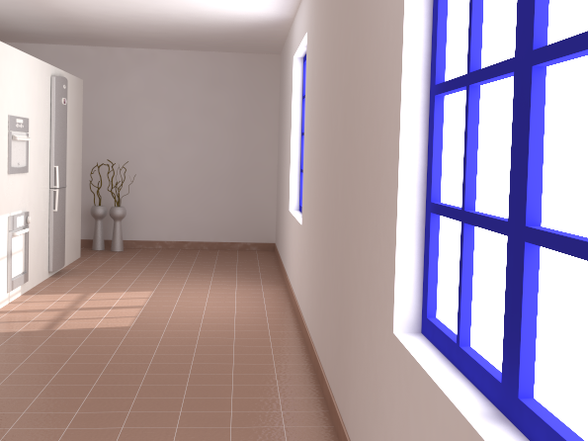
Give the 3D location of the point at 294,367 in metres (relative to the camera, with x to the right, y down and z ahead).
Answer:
(0.00, 0.85, 5.11)

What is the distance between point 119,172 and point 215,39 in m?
2.32

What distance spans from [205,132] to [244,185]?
2.71ft

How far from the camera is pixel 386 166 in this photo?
9.09 feet

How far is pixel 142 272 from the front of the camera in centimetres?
898

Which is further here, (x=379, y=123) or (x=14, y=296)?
(x=14, y=296)

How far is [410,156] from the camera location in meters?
2.56

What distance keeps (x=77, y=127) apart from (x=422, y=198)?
25.3 ft

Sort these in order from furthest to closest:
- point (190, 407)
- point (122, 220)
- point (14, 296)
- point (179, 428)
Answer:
1. point (122, 220)
2. point (14, 296)
3. point (190, 407)
4. point (179, 428)

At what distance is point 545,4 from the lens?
164 centimetres

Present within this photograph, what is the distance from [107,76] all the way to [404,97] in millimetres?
8989

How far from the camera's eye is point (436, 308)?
2.54m

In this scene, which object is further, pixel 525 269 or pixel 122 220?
pixel 122 220

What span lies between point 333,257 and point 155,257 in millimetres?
6237

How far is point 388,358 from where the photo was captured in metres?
2.66

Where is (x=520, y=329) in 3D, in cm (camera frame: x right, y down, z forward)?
(44, 21, 169)

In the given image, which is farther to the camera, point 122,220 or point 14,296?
point 122,220

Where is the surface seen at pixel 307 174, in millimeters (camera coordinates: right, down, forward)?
(97, -319, 6065)

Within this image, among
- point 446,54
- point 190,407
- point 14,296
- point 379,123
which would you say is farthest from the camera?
point 14,296

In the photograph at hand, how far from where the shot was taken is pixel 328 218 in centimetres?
457

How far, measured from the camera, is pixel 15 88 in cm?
705

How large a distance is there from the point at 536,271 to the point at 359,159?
5.91 feet

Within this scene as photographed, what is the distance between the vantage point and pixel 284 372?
499 centimetres
